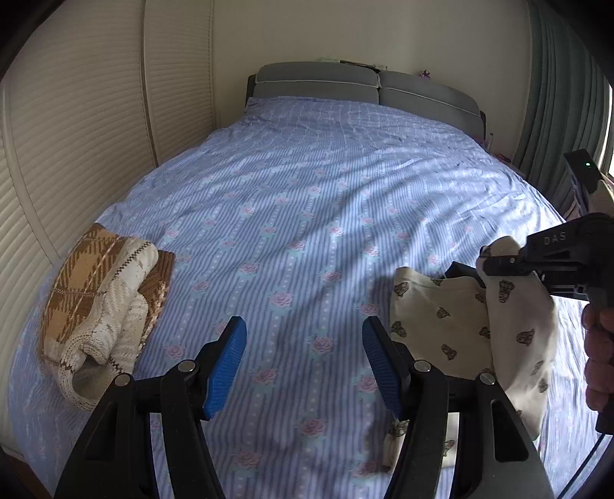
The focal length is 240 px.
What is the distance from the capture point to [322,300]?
0.860 ft

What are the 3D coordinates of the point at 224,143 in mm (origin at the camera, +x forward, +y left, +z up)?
(744, 287, 426)

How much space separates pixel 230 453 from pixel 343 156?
0.679 m

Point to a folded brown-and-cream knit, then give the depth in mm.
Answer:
[104,303], 173 mm

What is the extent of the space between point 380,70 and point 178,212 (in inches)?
72.72

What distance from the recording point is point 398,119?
1063mm

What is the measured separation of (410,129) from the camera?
1.018 m

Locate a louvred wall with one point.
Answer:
[77,134]

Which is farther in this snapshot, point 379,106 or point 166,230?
point 379,106

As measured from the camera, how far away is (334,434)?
0.164 meters

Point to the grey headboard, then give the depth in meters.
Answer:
[365,86], 1.309 meters

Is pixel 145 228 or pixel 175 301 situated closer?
pixel 175 301

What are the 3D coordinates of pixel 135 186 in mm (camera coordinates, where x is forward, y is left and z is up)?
(536, 494, 218)

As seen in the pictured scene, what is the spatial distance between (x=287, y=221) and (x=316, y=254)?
9.0 cm

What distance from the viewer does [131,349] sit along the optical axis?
178mm

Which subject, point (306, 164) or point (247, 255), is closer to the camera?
point (247, 255)

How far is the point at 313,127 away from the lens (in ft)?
3.046

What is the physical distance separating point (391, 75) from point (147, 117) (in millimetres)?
1719

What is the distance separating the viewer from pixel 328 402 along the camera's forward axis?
7.39 inches

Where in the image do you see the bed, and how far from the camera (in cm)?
(326, 200), 42.4 cm

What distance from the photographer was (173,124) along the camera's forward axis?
4.154 feet

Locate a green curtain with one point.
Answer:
(560, 88)
